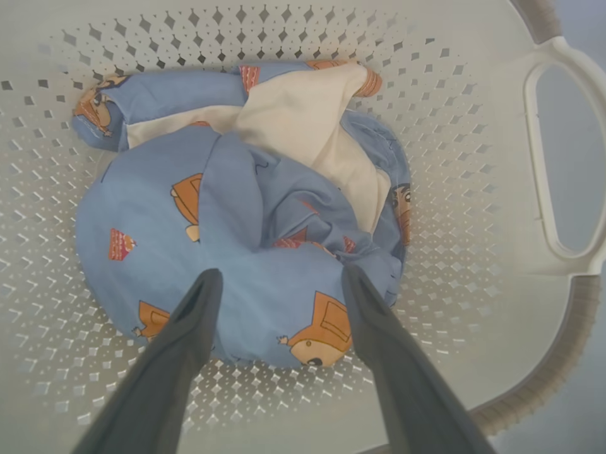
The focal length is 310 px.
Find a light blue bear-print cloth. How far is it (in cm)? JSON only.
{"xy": [281, 235], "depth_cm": 17.0}
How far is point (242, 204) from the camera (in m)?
0.159
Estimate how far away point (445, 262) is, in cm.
21.5
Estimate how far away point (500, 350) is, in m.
0.155
